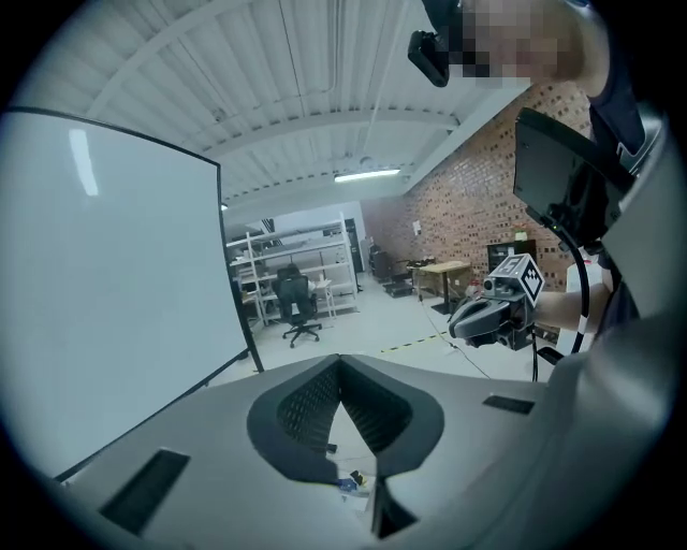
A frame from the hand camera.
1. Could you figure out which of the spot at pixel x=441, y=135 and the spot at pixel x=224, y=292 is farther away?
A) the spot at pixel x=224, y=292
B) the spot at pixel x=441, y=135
B) the spot at pixel x=441, y=135
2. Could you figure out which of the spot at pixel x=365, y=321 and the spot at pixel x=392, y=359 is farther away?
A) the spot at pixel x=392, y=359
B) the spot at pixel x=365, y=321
B) the spot at pixel x=365, y=321
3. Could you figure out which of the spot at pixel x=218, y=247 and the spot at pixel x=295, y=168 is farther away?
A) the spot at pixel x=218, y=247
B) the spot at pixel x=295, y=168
B) the spot at pixel x=295, y=168
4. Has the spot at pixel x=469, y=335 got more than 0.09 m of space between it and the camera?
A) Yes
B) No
A) Yes
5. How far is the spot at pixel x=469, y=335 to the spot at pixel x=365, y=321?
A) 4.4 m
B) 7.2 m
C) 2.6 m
C) 2.6 m
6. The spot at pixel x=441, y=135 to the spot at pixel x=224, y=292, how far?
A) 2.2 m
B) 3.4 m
B) 3.4 m
